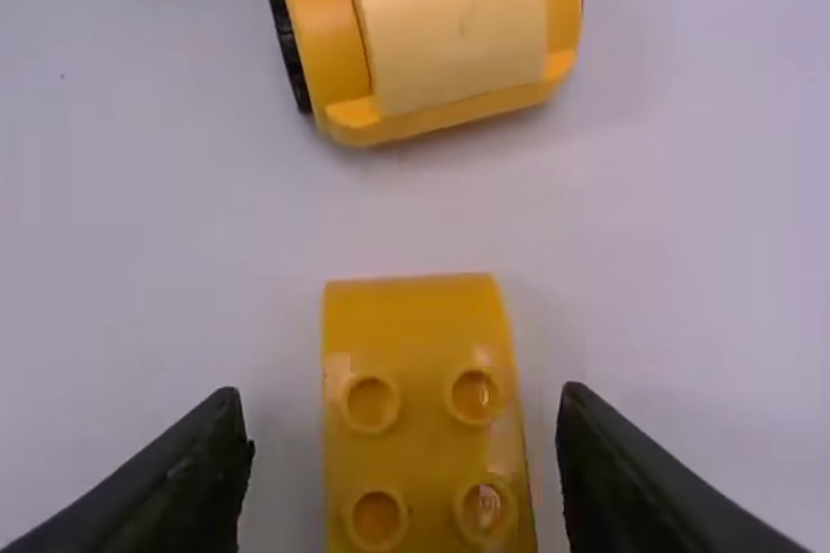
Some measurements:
For a straight-on approach to the curved yellow block at pixel [423, 331], shift the end effector 0.003 m to the right and 0.017 m up.
The curved yellow block at pixel [423, 331] sits 0.089 m from the camera.
Lining my fingers up with the deep amber-yellow curved plastic block at pixel [423, 434] takes a sideways move of 0.003 m to the right.
